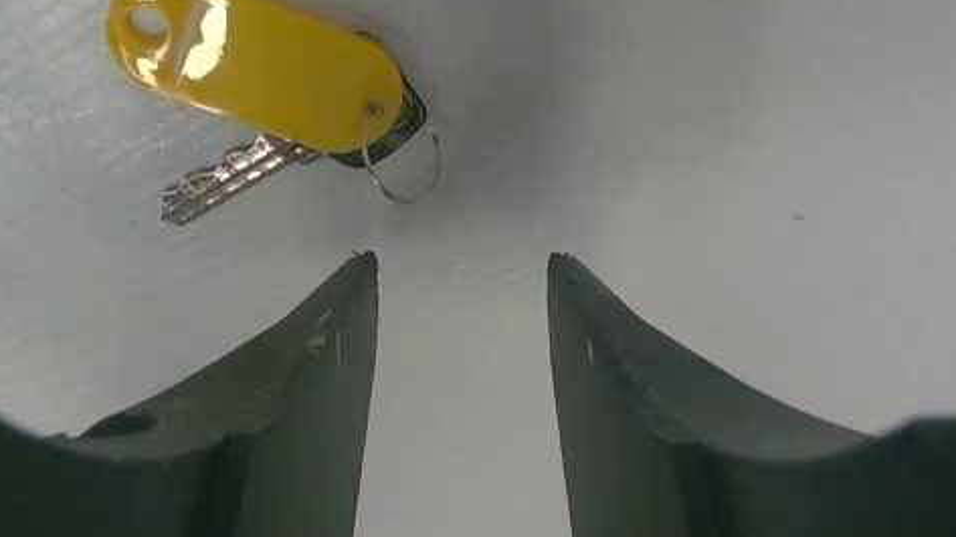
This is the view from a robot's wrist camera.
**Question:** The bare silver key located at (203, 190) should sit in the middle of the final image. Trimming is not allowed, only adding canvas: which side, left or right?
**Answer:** Left

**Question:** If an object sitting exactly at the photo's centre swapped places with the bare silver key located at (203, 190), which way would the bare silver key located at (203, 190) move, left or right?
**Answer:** Right

